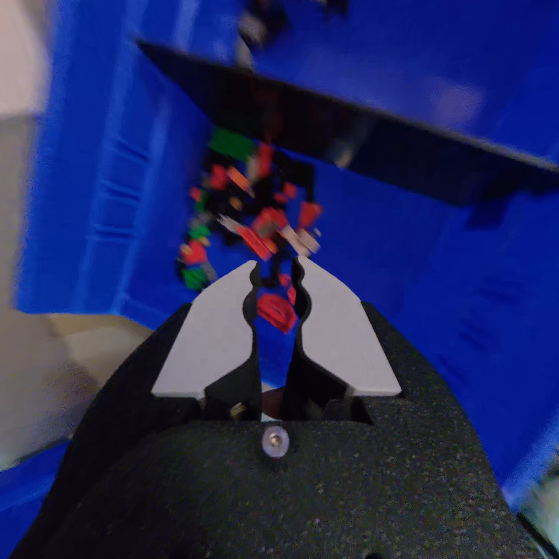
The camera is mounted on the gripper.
point-to-point distance the black divider at (363,127)–the surface at (557,190): 8.6 centimeters.
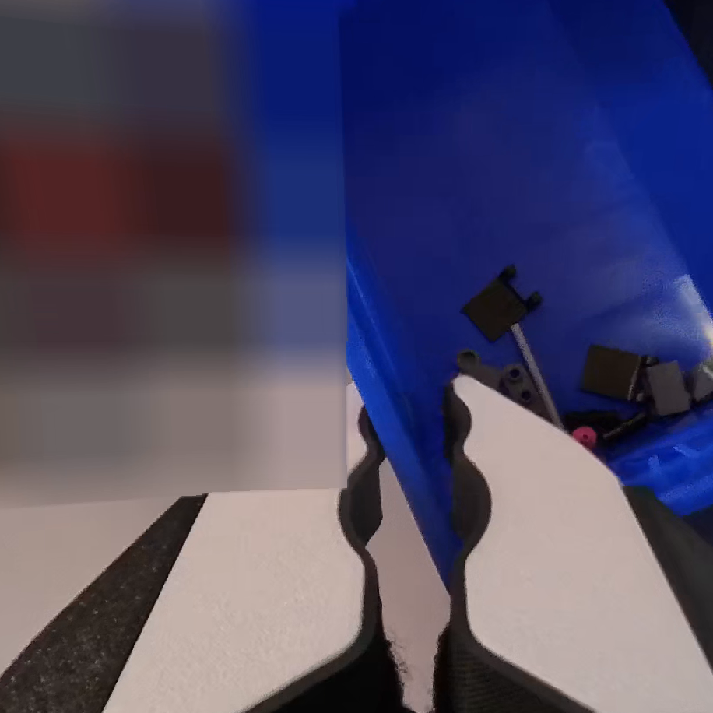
point-to-point distance the surface at (697,149)–the surface at (460,644): 20.5 centimeters.
